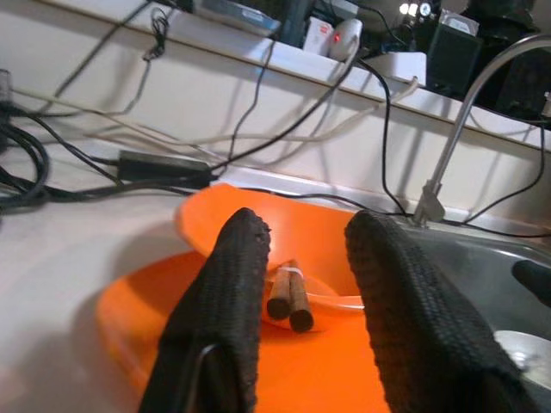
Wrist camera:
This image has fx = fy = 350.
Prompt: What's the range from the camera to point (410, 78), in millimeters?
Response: 570 mm

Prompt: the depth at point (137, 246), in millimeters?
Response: 334 mm

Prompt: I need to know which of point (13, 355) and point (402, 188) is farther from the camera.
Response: point (402, 188)

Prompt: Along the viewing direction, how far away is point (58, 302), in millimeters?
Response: 238 mm

